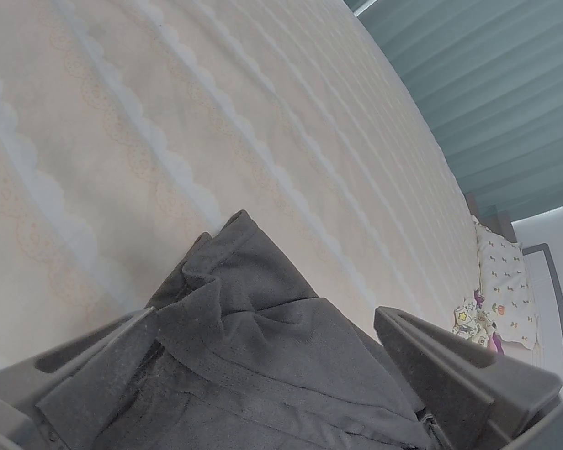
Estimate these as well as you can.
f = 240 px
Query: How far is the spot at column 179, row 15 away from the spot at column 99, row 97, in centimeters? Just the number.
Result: 14.0
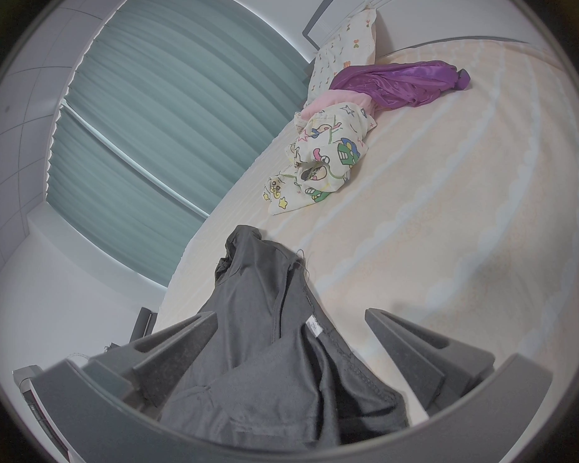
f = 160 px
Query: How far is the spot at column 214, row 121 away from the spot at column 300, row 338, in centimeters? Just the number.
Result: 163.6
